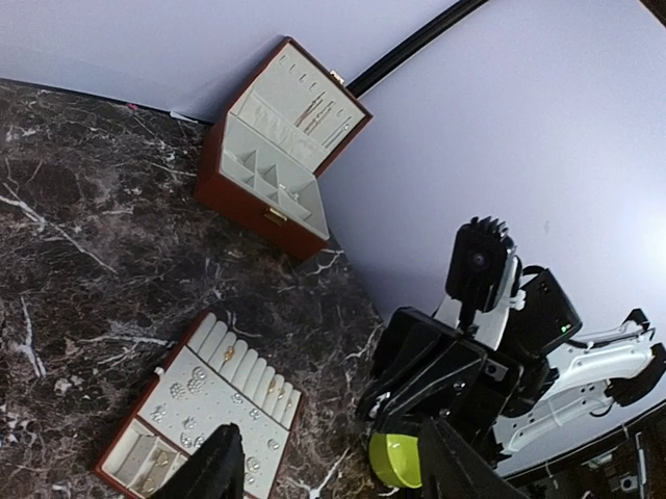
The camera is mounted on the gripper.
The yellow-green bowl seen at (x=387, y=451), relative to the gripper: left side or right side?
right
Looking at this photo, what's the depth of the yellow-green bowl? Give it in mm. Number only.
412
As seen by the hand camera, should the hand move up or down to line up on the yellow-green bowl?
down
